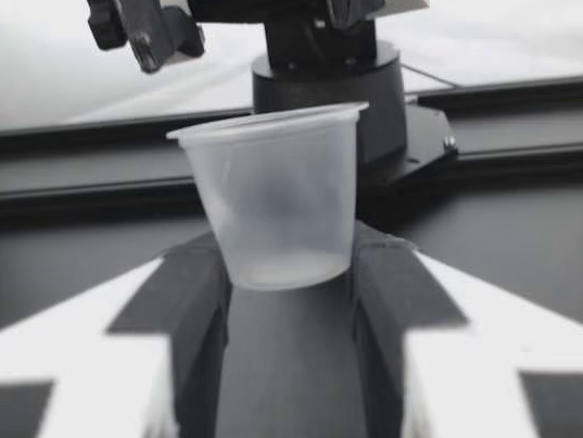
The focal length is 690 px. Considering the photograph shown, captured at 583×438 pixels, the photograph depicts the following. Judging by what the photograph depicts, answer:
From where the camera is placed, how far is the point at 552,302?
0.387 m

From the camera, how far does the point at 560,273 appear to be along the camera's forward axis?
41.2cm

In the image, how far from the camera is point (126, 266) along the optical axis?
485mm

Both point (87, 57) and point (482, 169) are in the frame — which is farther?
point (87, 57)

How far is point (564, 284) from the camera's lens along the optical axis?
401 millimetres

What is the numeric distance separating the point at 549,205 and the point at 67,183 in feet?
1.378

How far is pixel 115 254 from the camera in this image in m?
0.504

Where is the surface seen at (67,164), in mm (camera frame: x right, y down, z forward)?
(-222, -54, 689)

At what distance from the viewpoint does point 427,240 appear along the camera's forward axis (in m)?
0.464

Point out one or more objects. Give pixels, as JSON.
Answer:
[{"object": "cup", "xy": [274, 208]}]

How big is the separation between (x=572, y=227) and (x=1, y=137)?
59.1 centimetres

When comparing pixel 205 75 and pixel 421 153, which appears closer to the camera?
pixel 421 153

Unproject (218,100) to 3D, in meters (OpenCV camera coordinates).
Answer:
(-0.092, -0.151, 0.880)

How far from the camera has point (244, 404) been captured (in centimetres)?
34.8

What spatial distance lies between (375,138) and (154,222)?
0.184 metres

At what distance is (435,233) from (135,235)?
22.4cm

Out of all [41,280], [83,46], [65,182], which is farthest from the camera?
[83,46]

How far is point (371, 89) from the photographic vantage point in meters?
0.522
